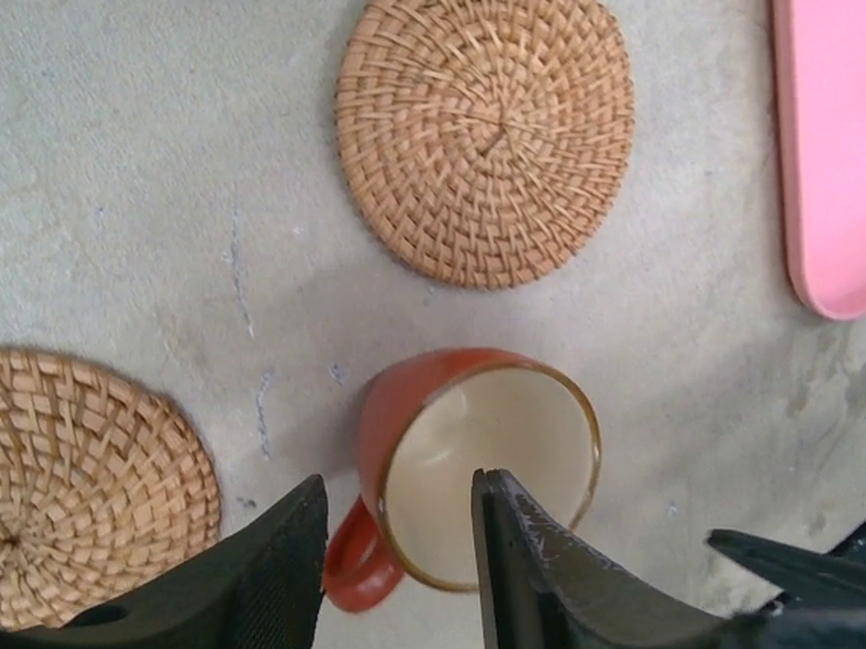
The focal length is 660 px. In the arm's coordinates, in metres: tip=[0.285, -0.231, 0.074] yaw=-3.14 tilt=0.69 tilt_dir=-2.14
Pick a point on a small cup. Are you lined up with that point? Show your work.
Small cup: pixel (468, 409)
Going straight down, the gripper lands at: (388, 458)
Offset right in the picture: about 0.024 m
Offset up in the picture: about 0.008 m
Picture right, in the arm's axes = (cos(yaw), sin(yaw)) = (cos(-3.14), sin(-3.14)) = (-1.000, -0.002)
Picture up, in the arm's axes = (-sin(yaw), cos(yaw)) = (0.002, -1.000)
Move = offset right * picture right + offset up * picture up = 0.024 * (-1.000, -0.002) + 0.008 * (0.002, -1.000) = (-0.024, -0.008) m
New position = tip + move = (0.285, -0.231) + (-0.024, -0.008) = (0.261, -0.239) m
Distance to move = sqrt((-0.024)^2 + (-0.008)^2) = 0.025 m
Lined up (within 0.02 m)? 0.025 >= 0.02, so no
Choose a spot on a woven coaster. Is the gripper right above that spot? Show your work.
Woven coaster: pixel (485, 114)
Going straight down, the gripper lands at: (388, 458)
Offset right in the picture: about 0.043 m
Offset up in the picture: about 0.085 m
Picture right, in the arm's axes = (cos(yaw), sin(yaw)) = (cos(-3.14), sin(-3.14)) = (-1.000, -0.002)
Picture up, in the arm's axes = (-sin(yaw), cos(yaw)) = (0.002, -1.000)
Move = offset right * picture right + offset up * picture up = 0.043 * (-1.000, -0.002) + 0.085 * (0.002, -1.000) = (-0.043, -0.085) m
New position = tip + move = (0.285, -0.231) + (-0.043, -0.085) = (0.242, -0.316) m
Distance to move = sqrt((-0.043)^2 + (-0.085)^2) = 0.095 m
Lined up (within 0.02 m)? 0.095 >= 0.02, so no
